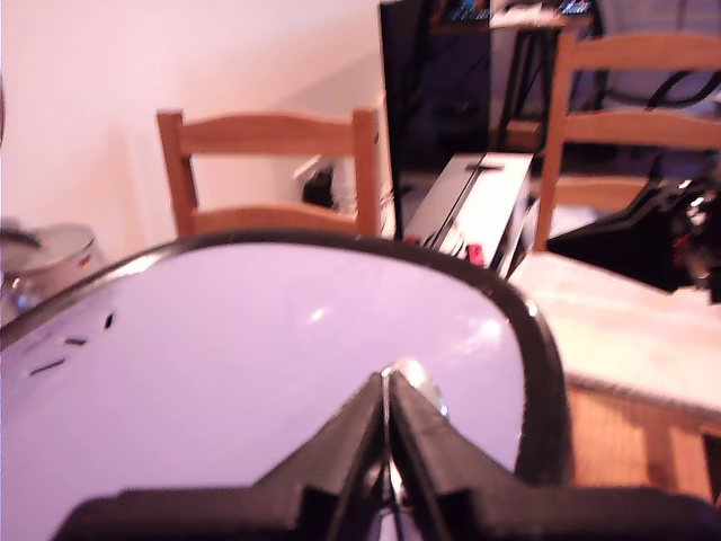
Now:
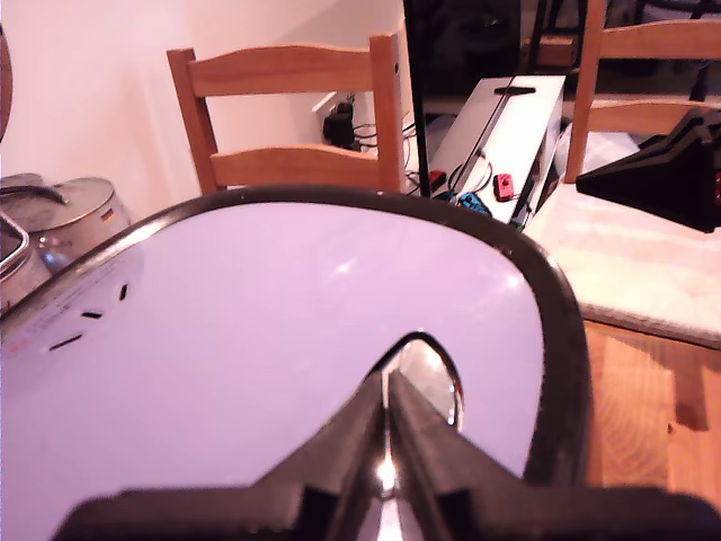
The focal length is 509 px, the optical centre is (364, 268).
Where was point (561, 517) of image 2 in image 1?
on the gripper
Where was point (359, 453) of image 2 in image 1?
on the gripper
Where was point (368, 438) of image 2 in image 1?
on the gripper
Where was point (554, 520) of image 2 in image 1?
on the gripper
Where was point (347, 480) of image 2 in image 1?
on the gripper
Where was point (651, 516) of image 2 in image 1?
on the gripper
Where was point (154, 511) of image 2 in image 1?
on the gripper
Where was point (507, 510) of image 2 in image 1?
on the gripper
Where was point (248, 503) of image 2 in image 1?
on the gripper
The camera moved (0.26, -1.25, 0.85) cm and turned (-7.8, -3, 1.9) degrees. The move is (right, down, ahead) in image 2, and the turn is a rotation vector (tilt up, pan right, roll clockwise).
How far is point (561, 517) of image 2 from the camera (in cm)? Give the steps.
In image 1: it moves with the camera, so can't triangulate
Estimated depth ~ 5.2 cm
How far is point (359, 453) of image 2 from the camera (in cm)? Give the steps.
In image 1: it moves with the camera, so can't triangulate
Estimated depth ~ 9.1 cm
